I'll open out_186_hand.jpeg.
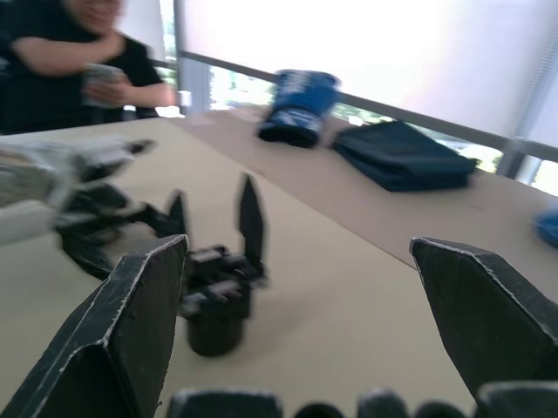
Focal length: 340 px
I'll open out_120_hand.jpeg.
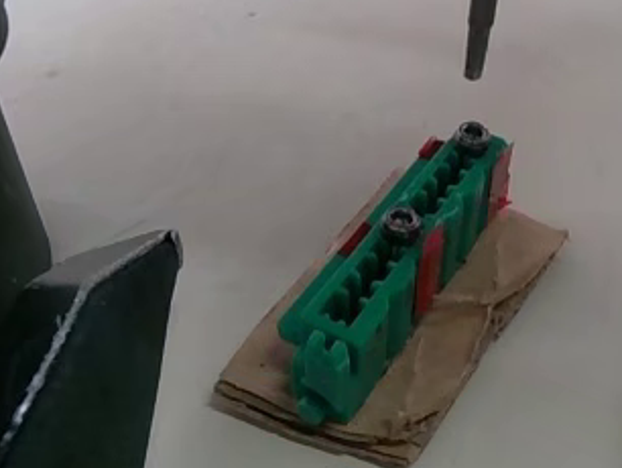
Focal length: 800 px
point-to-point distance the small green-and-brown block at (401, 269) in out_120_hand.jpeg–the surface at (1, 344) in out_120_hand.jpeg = 4.6 centimetres.
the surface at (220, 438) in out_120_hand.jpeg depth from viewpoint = 10.2 centimetres.
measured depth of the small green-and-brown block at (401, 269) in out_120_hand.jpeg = 9.8 centimetres.
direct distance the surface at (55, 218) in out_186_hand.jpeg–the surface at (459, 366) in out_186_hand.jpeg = 33.4 centimetres.
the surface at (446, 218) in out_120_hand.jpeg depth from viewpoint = 10.5 centimetres.
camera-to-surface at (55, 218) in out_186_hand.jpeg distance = 30.5 centimetres.
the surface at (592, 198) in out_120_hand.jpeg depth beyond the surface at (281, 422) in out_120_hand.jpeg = 2.9 centimetres.
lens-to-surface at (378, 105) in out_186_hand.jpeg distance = 95.0 centimetres.
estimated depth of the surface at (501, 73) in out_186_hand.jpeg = 75.8 centimetres.
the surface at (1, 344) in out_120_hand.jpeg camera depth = 7.2 centimetres.
